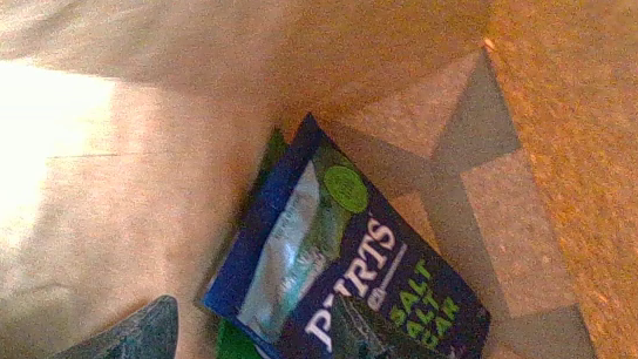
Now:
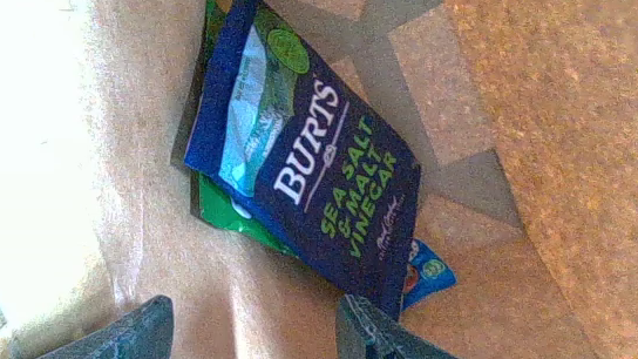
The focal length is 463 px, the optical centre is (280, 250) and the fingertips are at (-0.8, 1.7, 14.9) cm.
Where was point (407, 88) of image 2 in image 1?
[478, 231]
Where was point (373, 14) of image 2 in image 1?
[446, 155]
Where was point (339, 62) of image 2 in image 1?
[405, 200]
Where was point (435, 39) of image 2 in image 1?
[511, 184]
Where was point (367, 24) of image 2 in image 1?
[439, 163]
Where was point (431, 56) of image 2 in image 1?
[505, 201]
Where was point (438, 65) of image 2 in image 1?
[513, 210]
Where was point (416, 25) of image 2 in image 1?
[491, 168]
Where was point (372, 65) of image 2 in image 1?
[441, 204]
